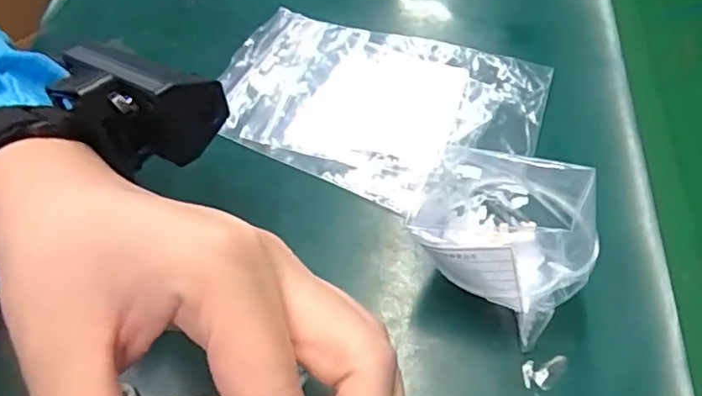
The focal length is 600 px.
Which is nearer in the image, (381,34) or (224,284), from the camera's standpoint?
(224,284)

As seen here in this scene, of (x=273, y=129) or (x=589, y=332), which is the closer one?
(x=589, y=332)

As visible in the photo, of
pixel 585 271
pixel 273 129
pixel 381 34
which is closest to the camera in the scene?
pixel 585 271

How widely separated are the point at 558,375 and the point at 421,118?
149 mm

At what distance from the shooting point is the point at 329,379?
0.532ft

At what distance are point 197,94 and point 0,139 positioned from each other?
0.07 metres

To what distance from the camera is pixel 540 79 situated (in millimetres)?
337

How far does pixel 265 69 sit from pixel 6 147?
16.9cm

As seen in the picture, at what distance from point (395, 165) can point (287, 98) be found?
0.07 m

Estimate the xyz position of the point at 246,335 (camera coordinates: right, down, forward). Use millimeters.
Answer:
(-26, 34, 150)

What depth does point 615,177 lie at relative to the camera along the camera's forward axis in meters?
0.29

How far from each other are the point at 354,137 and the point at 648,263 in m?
0.16

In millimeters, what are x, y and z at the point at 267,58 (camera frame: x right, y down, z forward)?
(-49, -82, 359)

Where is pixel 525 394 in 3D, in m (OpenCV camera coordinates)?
(0.072, 0.082, 0.246)

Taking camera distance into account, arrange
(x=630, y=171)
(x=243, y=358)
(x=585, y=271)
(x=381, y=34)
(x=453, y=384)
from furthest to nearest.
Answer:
1. (x=381, y=34)
2. (x=630, y=171)
3. (x=453, y=384)
4. (x=585, y=271)
5. (x=243, y=358)

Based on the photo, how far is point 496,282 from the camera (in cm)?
23.1

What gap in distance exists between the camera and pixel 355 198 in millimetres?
305

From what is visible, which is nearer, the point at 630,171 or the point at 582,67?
the point at 630,171

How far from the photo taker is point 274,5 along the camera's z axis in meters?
0.38

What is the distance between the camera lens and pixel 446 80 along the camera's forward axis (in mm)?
339

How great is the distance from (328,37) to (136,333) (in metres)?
0.25

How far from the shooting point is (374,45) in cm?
35.8

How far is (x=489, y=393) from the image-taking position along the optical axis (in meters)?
0.25
